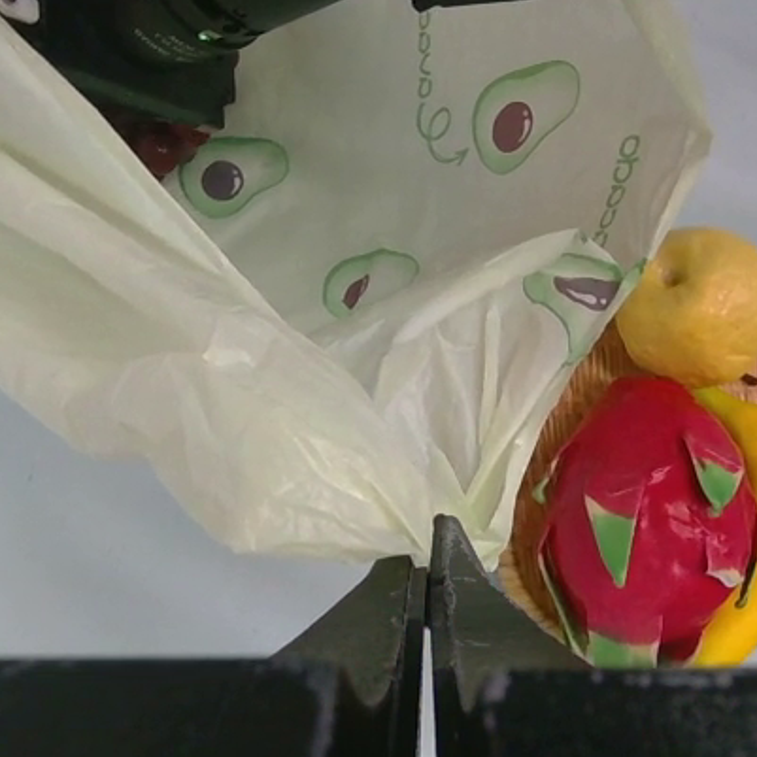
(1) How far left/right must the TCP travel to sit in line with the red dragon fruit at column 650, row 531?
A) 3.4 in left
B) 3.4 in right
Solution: B
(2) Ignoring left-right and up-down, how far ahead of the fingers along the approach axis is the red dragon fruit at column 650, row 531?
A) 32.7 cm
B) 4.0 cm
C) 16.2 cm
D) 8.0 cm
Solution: D
